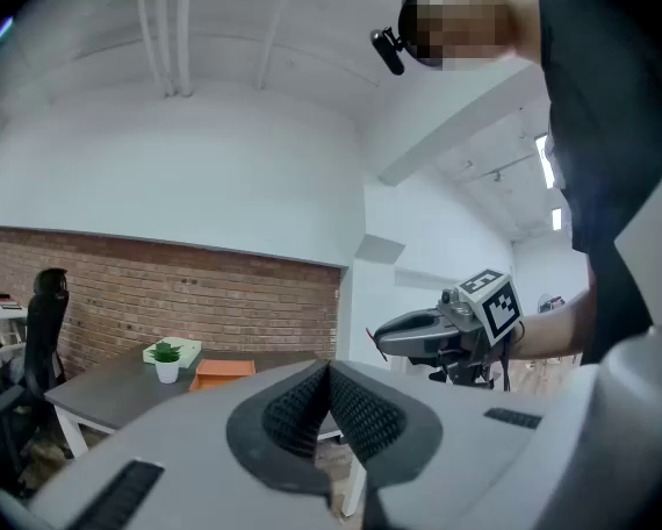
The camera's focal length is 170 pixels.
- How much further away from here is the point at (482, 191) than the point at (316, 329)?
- 1.06 metres
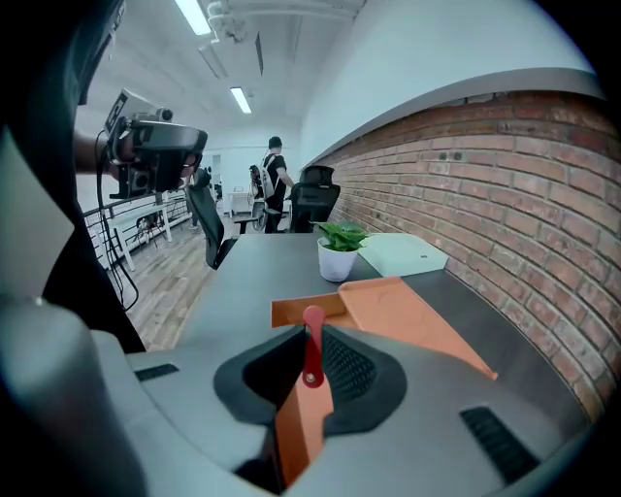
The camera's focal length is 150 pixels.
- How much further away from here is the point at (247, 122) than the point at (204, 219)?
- 2.49 metres
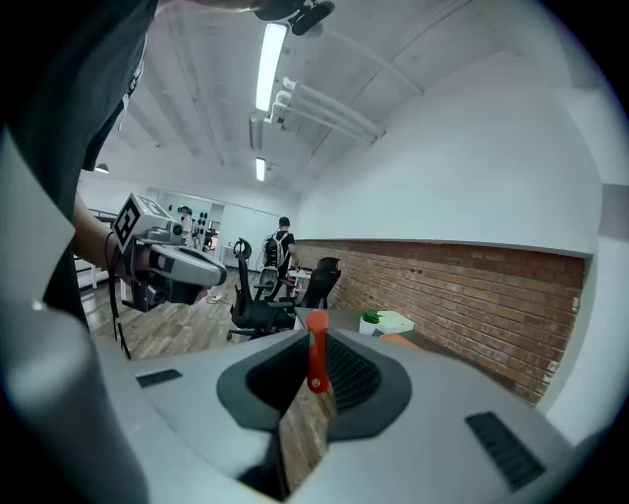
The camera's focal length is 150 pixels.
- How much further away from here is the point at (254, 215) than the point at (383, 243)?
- 3.26 metres
